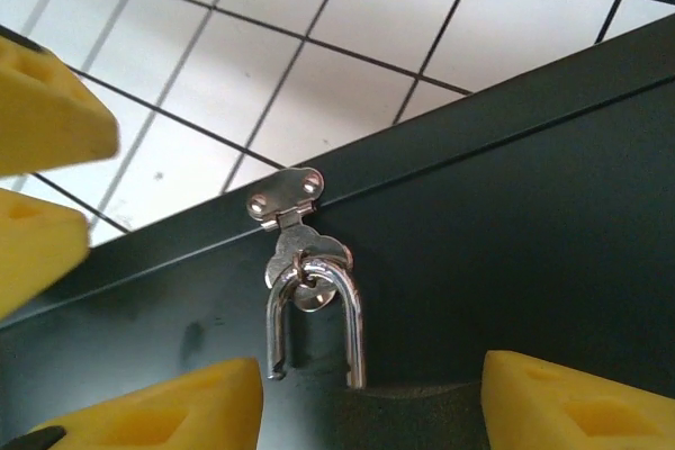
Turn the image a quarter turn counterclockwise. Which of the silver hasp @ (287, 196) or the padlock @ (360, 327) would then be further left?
the silver hasp

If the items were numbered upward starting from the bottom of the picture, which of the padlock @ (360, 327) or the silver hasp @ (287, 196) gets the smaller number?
the padlock

